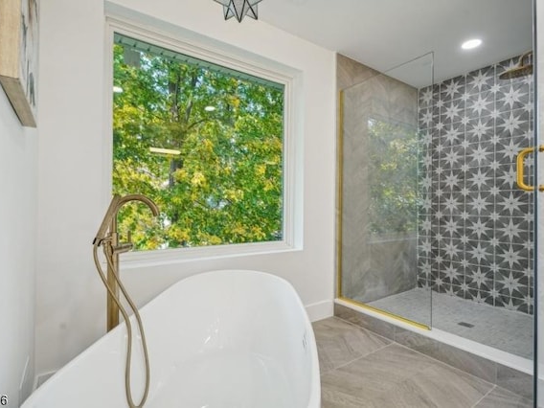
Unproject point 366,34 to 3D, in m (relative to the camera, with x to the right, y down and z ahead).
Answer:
(0.78, -1.42, 2.52)

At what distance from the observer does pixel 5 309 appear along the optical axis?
0.86m

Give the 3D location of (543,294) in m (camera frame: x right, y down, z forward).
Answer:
(1.33, 0.44, 1.51)

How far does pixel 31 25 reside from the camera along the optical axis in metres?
1.08

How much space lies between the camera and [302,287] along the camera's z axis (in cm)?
259

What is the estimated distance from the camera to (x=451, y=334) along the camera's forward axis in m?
2.07

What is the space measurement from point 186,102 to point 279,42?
94 cm

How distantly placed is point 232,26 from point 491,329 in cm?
308

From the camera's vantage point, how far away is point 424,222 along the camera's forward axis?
3.02 meters

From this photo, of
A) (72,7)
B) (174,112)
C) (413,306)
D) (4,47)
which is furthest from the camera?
(413,306)

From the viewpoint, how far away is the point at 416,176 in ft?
8.78

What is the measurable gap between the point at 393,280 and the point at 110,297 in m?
2.50

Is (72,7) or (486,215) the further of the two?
(486,215)

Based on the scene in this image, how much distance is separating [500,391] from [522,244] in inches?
66.1

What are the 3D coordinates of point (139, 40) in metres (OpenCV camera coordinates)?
(-0.88, -1.08, 1.95)

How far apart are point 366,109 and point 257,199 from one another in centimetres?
134

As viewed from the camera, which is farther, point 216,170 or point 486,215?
point 486,215

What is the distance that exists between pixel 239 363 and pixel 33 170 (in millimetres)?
1434

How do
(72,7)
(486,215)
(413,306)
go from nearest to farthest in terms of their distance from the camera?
(72,7) < (413,306) < (486,215)

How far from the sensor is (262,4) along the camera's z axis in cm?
214

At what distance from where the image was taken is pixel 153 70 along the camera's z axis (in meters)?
2.04

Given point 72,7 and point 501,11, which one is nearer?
point 72,7

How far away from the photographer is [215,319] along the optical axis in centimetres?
184
